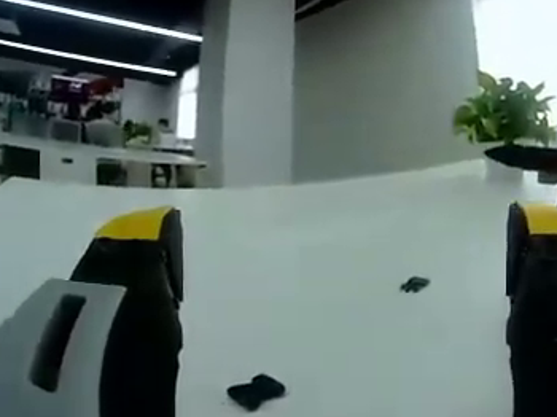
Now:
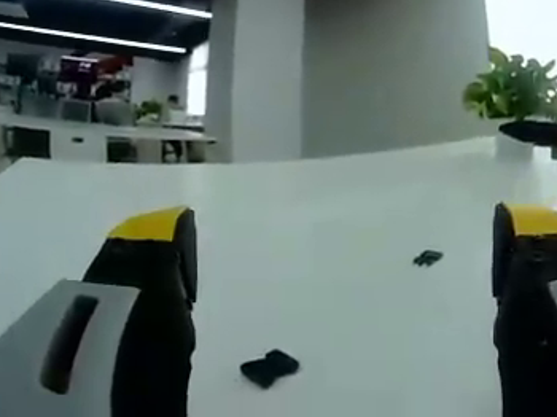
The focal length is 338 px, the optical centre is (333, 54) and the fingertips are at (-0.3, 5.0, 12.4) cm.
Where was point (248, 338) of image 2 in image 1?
[236, 362]
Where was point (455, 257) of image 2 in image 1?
[444, 281]
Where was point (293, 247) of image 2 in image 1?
[282, 272]
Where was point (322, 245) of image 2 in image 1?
[311, 271]
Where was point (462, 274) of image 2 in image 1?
[452, 297]
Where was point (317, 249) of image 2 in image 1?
[306, 274]
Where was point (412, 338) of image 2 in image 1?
[401, 361]
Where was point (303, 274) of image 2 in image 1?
[291, 298]
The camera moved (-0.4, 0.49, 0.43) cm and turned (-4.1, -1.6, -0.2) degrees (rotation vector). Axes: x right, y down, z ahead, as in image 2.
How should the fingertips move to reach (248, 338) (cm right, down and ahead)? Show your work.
In image 1: (236, 362)
Lens distortion: too large to triangulate
Depth ≈ 14.6 cm
Right of the camera ≈ -5.2 cm
Down from the camera ≈ 17.4 cm
From the fingertips = (right, down, depth) − fingertips = (-5.2, 17.4, 14.6) − (-0.3, 5.0, 12.4) = (-4.9, 12.4, 2.2) cm
Between the fingers? no
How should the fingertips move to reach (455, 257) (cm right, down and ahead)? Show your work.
In image 1: (444, 281)
Lens distortion: too large to triangulate
Depth ≈ 27.3 cm
Right of the camera ≈ 12.1 cm
Down from the camera ≈ 19.9 cm
From the fingertips = (right, down, depth) − fingertips = (12.1, 19.9, 27.3) − (-0.3, 5.0, 12.4) = (12.4, 14.9, 14.9) cm
Between the fingers? no
